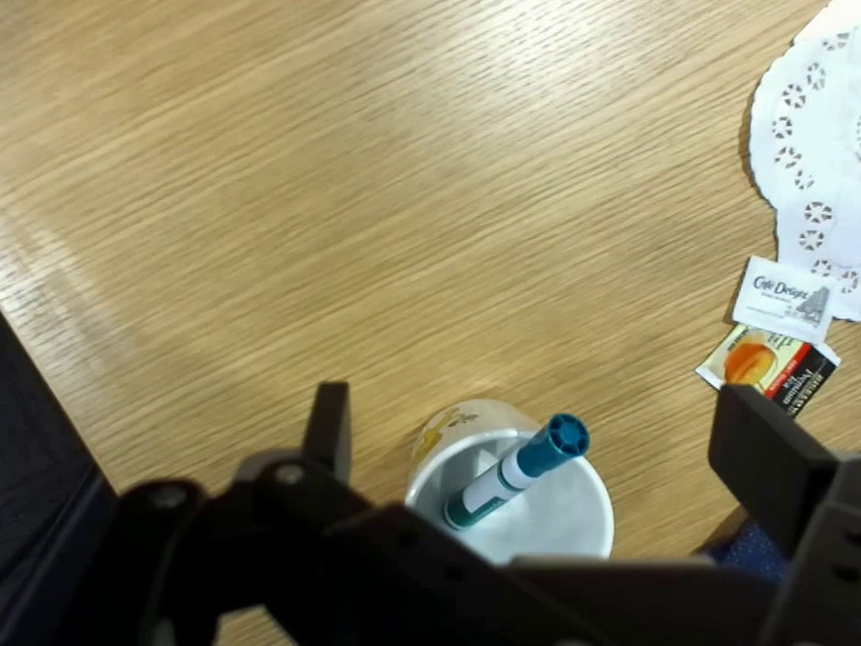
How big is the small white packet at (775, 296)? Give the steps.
Real size ≈ 5.5 cm
Edge pixels: (741, 287), (832, 313)
Apparent size = sqrt((832 - 741)^2 + (313 - 287)^2) = 95 px
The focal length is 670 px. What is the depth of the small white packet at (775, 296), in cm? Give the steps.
Distance = focal length * real size / apparent size = 670 * 5.5 / 95 = 38.8 cm
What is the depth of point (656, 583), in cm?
9.1
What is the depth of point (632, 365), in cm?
37.8
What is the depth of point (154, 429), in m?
0.372
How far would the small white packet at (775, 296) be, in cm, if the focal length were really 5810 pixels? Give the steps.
Distance = focal length * real size / apparent size = 5810 * 5.5 / 95 = 336.4 cm
